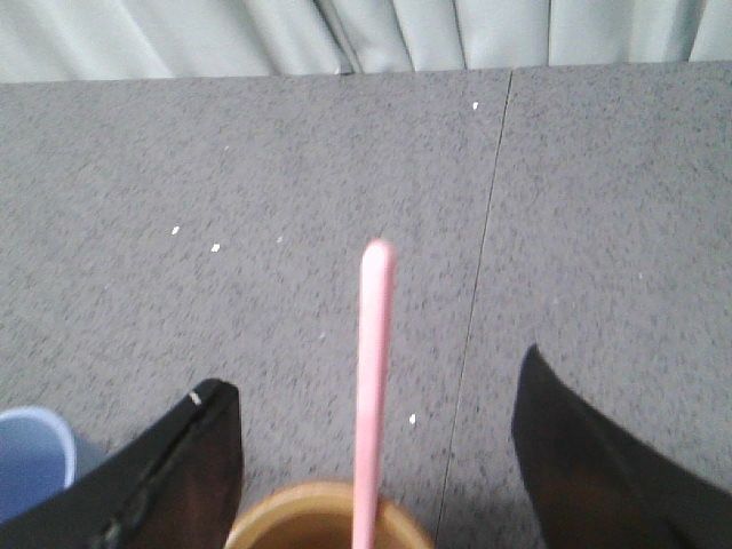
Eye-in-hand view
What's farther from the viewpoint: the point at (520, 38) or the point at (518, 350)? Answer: point at (520, 38)
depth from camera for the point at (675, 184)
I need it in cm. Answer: 39.0
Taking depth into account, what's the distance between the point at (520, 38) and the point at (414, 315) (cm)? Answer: 26.3
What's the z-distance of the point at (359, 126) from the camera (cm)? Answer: 49.9
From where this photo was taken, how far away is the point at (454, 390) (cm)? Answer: 33.7
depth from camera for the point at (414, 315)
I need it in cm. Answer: 37.3
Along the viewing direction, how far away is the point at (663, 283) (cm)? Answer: 34.9
